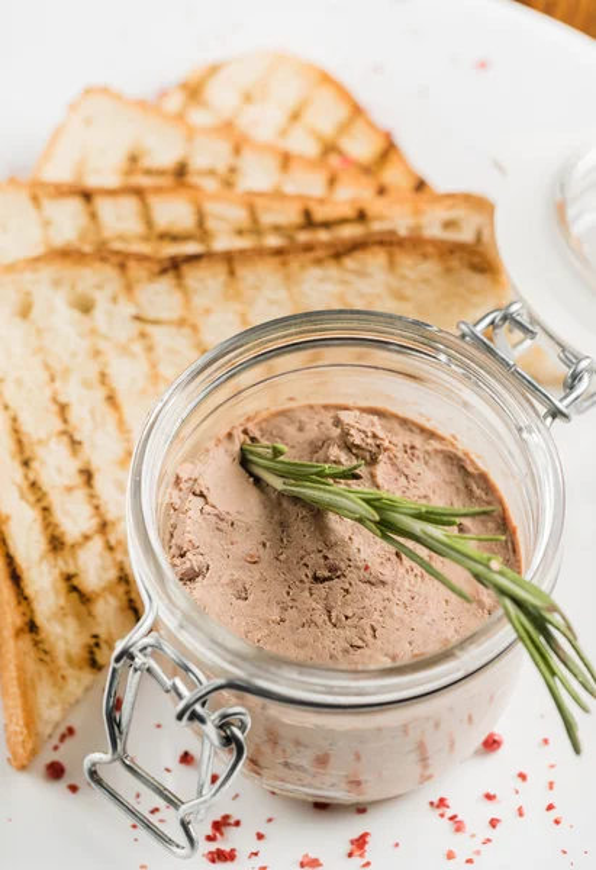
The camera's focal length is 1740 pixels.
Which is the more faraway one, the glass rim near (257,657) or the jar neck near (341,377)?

The jar neck.

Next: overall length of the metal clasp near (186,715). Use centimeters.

About 4.6 centimeters.

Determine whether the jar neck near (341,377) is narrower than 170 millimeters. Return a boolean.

True

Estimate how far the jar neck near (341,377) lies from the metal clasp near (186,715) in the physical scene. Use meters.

About 0.093 meters.

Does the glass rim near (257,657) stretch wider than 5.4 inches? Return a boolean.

False

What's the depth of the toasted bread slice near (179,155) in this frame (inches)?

About 17.7 inches.

